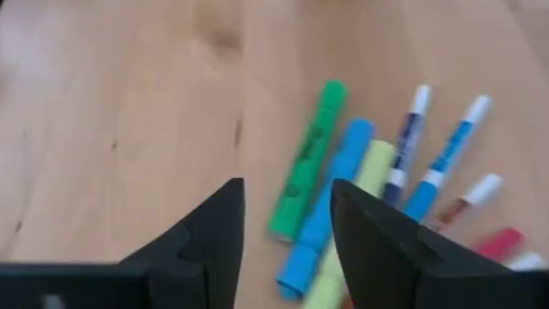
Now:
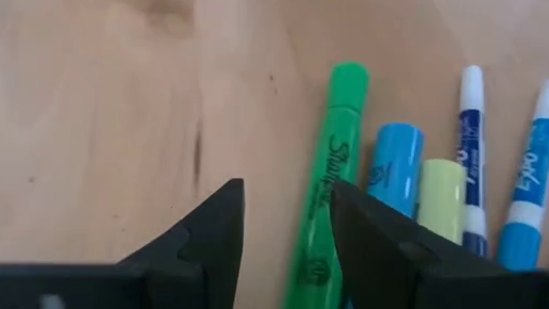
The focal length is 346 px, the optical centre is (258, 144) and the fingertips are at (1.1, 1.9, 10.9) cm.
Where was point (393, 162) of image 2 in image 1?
[350, 142]
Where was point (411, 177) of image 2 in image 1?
[359, 151]
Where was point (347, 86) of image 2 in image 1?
[328, 95]
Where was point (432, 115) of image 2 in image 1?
[388, 115]
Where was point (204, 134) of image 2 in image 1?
[243, 124]
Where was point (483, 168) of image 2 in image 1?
[413, 149]
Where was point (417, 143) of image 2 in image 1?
[369, 132]
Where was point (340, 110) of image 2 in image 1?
[322, 110]
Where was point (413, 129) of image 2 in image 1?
[367, 123]
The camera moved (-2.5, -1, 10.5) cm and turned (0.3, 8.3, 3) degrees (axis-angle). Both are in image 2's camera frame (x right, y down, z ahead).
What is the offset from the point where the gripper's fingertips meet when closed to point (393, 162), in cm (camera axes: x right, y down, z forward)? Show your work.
Match in image 1: (350, 142)
Lens distortion: small
Without the rotation = (350, 142) rotated by (-0.3, -8.3, -3) degrees = (298, 140)
Shift in x = 298 − 393 = -95 px
Pixels from centre = 298 − 258 = 40 px
Depth = (focal length × move right − pixels from centre × move ahead) ÷ shift = (346 × (-2.5) − 40 × 10.5) ÷ (-95) = (-865 − 420) ÷ (-95) = -1285 ÷ (-95) = 13.5 cm
Right of the camera = (x − centre x) × depth ÷ focal length = (393 − 258) × 13.5 ÷ 346 = 5.3 cm
Down from the camera = (y − centre y) × depth ÷ focal length = (162 − 144) × 13.5 ÷ 346 = 0.7 cm
From the fingertips = (right, down, depth) − fingertips = (5.3, 0.7, 13.5) − (1.1, 1.9, 10.9) = (4.2, -1.2, 2.6) cm
Between the fingers? no
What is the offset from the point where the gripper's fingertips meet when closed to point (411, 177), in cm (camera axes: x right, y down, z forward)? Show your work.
Match in image 1: (359, 151)
Lens distortion: small
Without the rotation = (359, 151) rotated by (-0.3, -8.3, -3) degrees = (307, 149)
Shift in x = 307 − 411 = -104 px
Pixels from centre = 307 − 258 = 49 px
Depth = (focal length × move right − pixels from centre × move ahead) ÷ shift = (346 × (-2.5) − 49 × 10.5) ÷ (-104) = (-865 − 514.5) ÷ (-104) = -1379.5 ÷ (-104) = 13.3 cm
Right of the camera = (x − centre x) × depth ÷ focal length = (411 − 258) × 13.3 ÷ 346 = 5.9 cm
Down from the camera = (y − centre y) × depth ÷ focal length = (177 − 144) × 13.3 ÷ 346 = 1.3 cm
From the fingertips = (right, down, depth) − fingertips = (5.9, 1.3, 13.3) − (1.1, 1.9, 10.9) = (4.8, -0.6, 2.4) cm
Between the fingers? no
